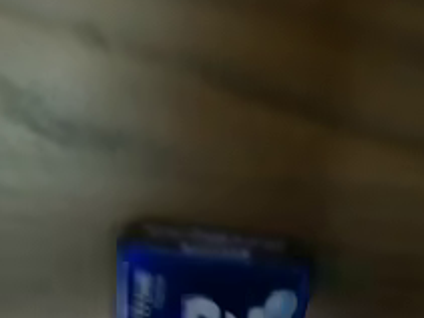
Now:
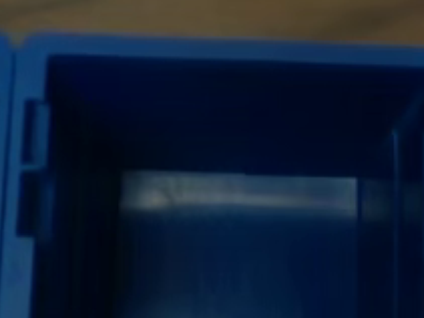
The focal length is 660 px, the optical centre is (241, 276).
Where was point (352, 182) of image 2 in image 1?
out of view
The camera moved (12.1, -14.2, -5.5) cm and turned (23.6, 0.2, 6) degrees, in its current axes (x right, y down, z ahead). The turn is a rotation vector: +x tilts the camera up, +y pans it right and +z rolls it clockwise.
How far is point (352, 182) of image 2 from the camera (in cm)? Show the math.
In image 1: out of view, so can't triangulate
Estimated depth ≈ 22.3 cm
